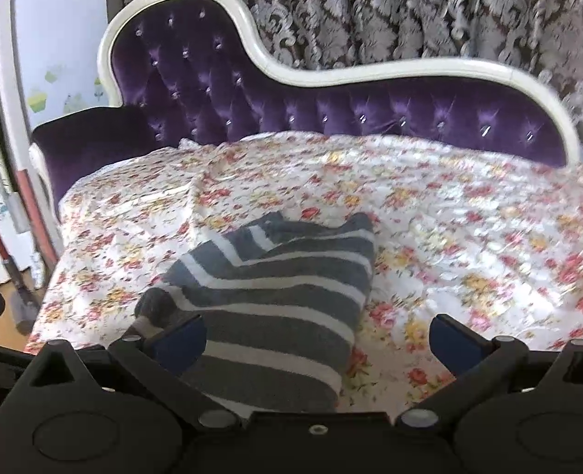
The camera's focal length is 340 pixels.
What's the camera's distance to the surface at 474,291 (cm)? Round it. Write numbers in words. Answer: Twenty-seven centimetres.
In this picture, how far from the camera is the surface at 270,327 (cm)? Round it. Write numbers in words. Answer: Twenty-four centimetres.
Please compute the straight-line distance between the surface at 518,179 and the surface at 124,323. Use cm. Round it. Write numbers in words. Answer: Fifty-eight centimetres.
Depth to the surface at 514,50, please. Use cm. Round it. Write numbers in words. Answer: Fifty-three centimetres.
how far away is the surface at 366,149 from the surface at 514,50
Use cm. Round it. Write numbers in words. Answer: Forty centimetres.
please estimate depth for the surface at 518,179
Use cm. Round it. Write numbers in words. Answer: Forty-six centimetres.
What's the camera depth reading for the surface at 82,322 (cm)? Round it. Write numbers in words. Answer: Thirty-one centimetres.
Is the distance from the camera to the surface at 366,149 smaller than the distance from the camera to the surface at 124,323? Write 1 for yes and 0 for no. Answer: 0
